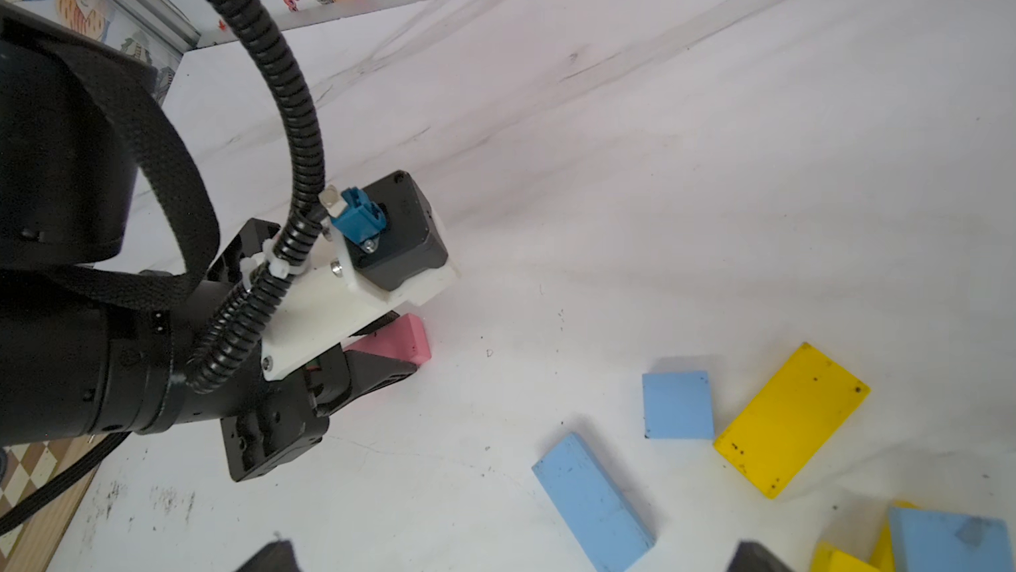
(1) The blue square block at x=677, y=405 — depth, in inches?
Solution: 8.4 in
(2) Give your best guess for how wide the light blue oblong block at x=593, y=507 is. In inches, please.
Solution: 1.2 in
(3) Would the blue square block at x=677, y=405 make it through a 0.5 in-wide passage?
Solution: nope
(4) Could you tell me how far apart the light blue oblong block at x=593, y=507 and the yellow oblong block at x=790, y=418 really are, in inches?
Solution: 3.8 in
